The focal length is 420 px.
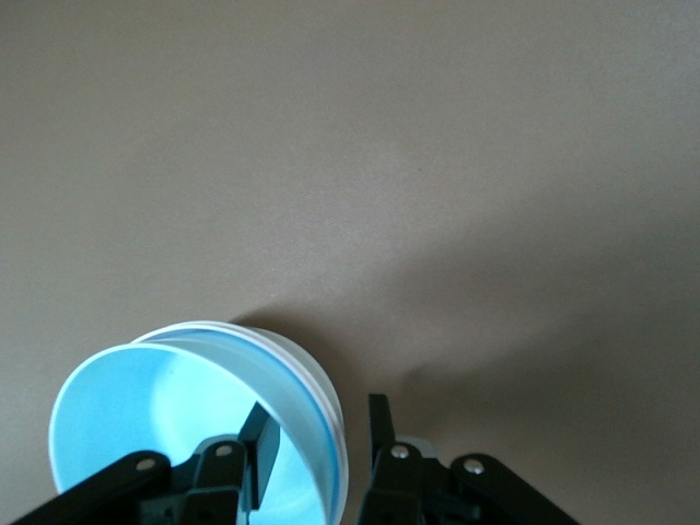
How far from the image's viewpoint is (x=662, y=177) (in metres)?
0.184

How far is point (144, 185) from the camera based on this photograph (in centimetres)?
22.5

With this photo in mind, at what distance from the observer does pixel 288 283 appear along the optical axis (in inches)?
8.38

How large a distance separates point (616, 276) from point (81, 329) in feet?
0.902

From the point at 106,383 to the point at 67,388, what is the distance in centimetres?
1.9

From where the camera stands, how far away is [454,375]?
7.87 inches

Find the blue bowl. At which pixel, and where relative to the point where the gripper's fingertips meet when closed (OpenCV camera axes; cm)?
(153,416), offset (-8.4, 1.3, 3.6)

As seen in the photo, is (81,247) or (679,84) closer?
(679,84)

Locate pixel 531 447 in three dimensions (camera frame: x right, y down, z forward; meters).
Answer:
(0.082, 0.085, 0.194)

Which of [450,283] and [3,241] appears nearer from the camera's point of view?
[450,283]

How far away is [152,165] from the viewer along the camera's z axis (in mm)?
224

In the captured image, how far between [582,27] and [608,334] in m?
0.138

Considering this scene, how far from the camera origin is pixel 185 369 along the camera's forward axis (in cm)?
20.2

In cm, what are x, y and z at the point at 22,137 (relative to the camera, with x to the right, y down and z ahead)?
(-18.7, -7.2, 23.8)

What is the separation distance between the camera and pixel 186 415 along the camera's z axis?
0.205 meters

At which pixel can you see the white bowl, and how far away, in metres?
[287,357], 0.178 metres

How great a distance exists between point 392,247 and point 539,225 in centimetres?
6.8

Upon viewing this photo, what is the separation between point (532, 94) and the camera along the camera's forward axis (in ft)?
0.627

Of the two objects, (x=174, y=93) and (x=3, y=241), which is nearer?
(x=174, y=93)
